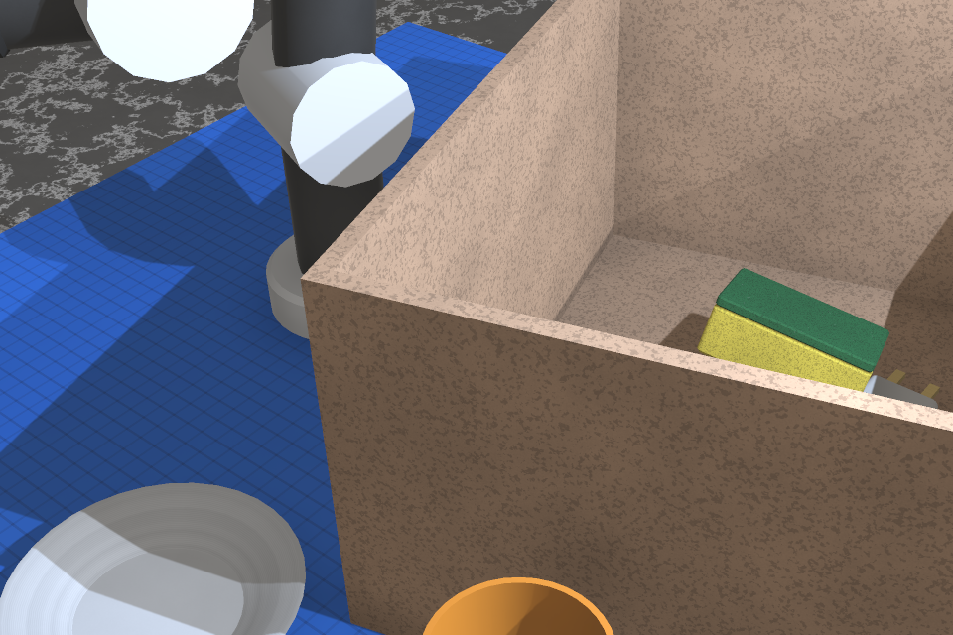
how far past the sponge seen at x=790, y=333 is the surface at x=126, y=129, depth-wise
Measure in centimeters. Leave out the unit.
169.2
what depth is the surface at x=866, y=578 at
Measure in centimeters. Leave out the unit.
51.4
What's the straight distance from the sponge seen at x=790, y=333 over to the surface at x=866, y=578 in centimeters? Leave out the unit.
24.6
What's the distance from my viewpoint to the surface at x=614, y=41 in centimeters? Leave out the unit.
85.5
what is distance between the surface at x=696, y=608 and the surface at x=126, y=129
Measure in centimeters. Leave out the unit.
206.8
